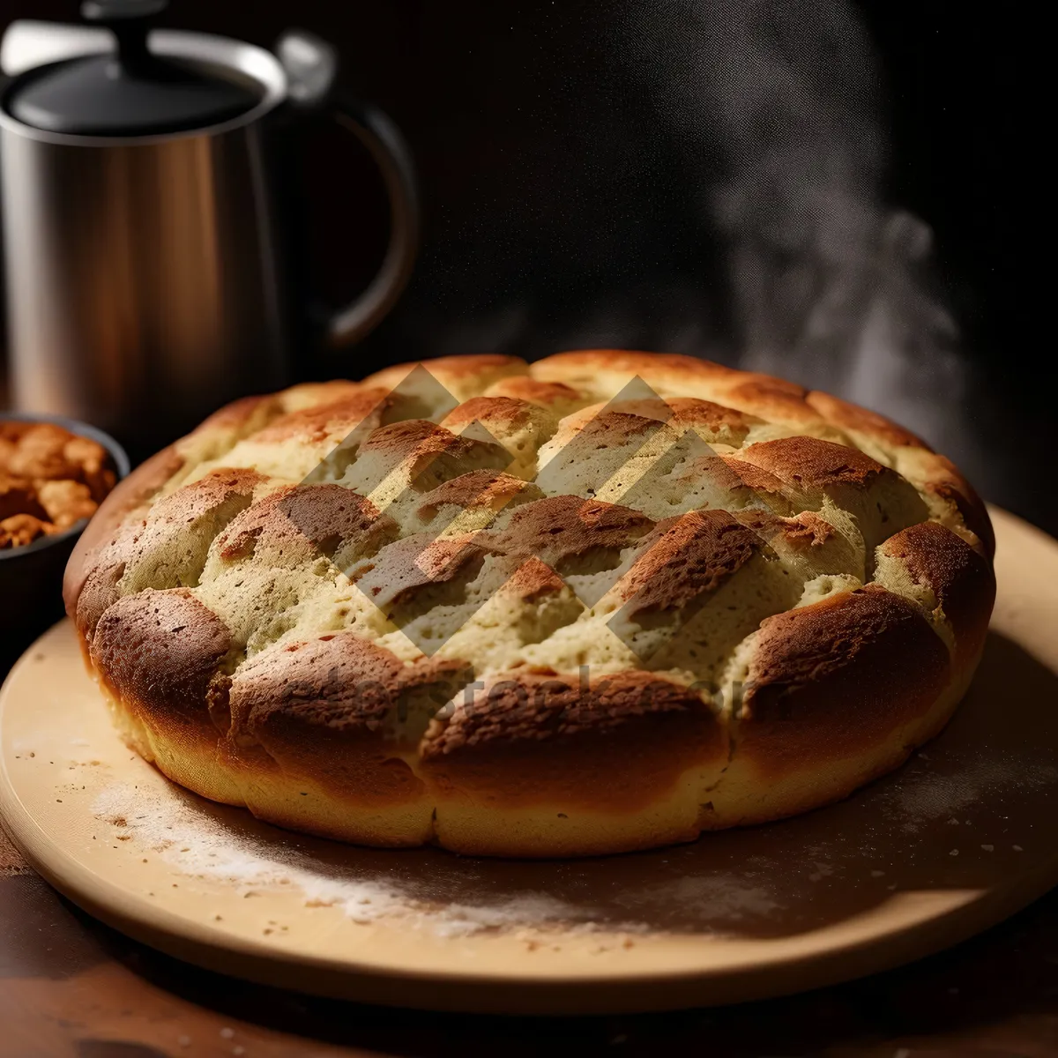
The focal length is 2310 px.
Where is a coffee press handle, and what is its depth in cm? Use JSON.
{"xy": [391, 163], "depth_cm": 79.9}
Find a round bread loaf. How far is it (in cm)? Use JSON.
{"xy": [535, 604], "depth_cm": 58.9}
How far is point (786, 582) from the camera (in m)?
0.600
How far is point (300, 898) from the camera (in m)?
0.563
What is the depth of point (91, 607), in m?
0.629
